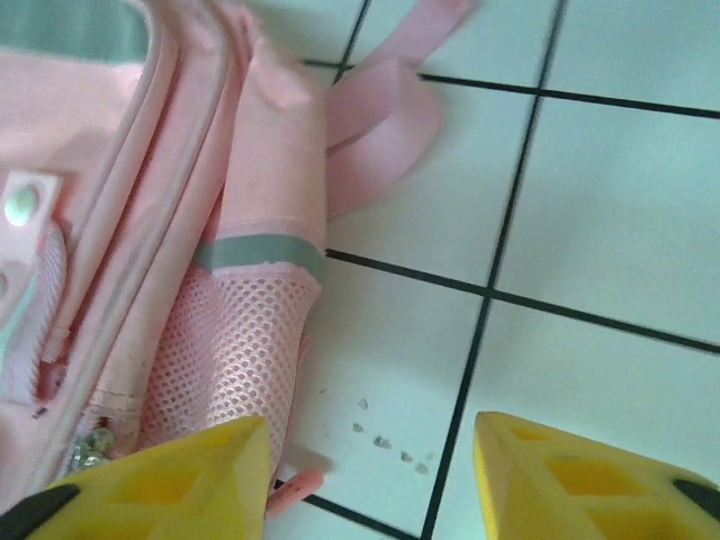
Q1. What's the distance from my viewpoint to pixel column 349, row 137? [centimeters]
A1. It's roughly 21.5 cm from the lens.

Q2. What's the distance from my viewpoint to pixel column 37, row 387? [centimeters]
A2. It's roughly 14.5 cm from the lens.

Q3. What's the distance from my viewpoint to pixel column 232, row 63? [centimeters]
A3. It's roughly 17.8 cm from the lens.

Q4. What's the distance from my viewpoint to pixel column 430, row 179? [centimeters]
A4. It's roughly 20.6 cm from the lens.

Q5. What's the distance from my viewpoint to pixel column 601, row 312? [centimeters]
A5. It's roughly 17.5 cm from the lens.

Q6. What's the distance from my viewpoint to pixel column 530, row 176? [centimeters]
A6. It's roughly 19.7 cm from the lens.

